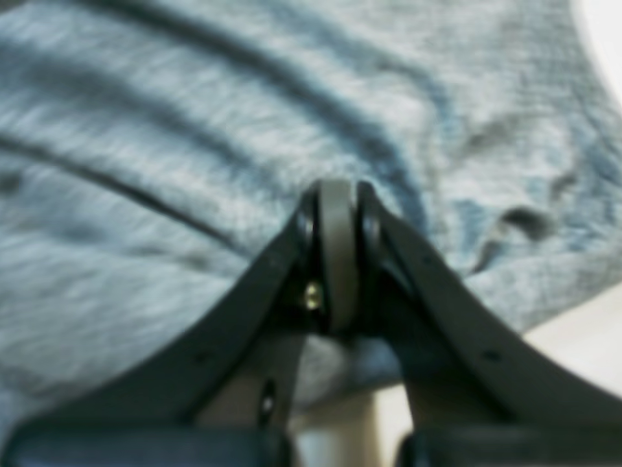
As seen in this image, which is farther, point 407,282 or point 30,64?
point 30,64

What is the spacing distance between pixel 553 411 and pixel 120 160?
0.127 m

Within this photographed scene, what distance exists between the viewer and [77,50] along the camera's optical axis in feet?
0.413

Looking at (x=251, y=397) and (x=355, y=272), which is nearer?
(x=251, y=397)

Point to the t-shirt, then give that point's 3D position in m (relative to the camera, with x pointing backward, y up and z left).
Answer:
(162,162), at (-0.119, 0.023, 0.047)

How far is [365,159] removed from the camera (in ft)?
0.402

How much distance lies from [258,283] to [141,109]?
0.081 metres

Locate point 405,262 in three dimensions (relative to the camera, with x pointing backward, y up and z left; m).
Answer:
(-0.077, -0.006, -0.021)

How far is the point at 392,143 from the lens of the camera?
120 millimetres

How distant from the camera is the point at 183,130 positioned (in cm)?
12.2

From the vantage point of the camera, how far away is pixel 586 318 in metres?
0.121

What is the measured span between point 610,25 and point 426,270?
0.157 meters

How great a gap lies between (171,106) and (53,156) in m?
0.038

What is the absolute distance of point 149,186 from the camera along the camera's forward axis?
0.384 feet

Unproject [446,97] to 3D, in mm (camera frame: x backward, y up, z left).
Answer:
(-128, 51, -51)

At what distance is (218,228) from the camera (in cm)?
11.5

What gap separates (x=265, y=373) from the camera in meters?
0.070

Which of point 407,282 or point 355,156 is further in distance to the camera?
point 355,156
